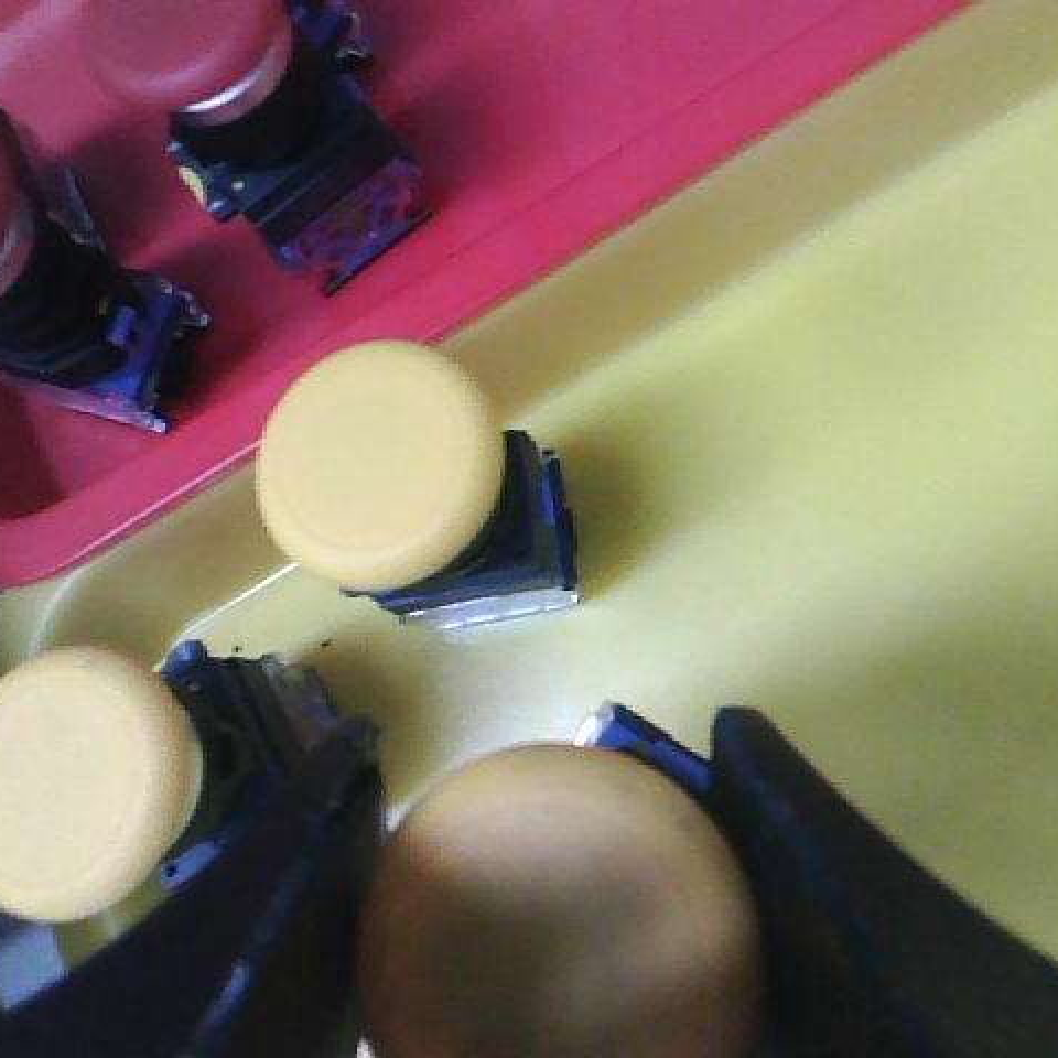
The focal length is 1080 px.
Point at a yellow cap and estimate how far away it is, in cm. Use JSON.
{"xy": [380, 468], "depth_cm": 16.0}
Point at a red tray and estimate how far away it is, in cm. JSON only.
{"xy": [552, 115], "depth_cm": 25.4}
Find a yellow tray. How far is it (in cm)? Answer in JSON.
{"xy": [893, 406], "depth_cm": 22.3}
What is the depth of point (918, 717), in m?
0.207
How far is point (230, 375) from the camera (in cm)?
25.2
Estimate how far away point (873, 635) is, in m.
0.213
